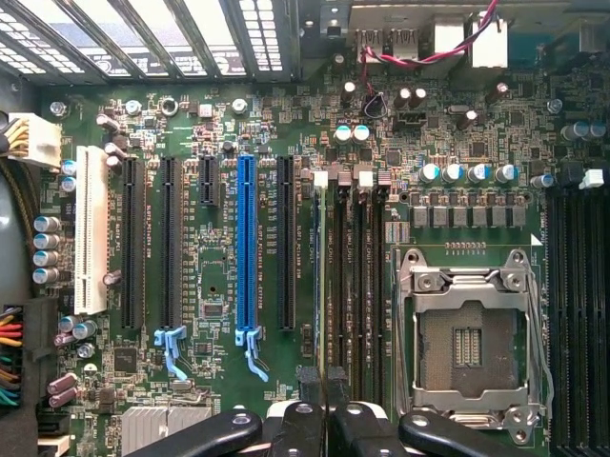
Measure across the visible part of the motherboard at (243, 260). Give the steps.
Actual size ≈ 27.5 cm
Edge pixels: (39, 261), (556, 259)
Size in the image = √((556 − 39)² + (261 − 259)²) = 517 px
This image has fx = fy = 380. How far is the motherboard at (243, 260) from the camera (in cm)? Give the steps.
Depth = focal length × actual size / size in the image = 380 × 27.5 / 517 = 20.2 cm
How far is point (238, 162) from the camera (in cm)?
19.5
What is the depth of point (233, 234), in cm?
20.3
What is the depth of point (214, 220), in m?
0.203
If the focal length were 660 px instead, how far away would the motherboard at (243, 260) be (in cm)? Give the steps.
Depth = focal length × actual size / size in the image = 660 × 27.5 / 517 = 35.1 cm
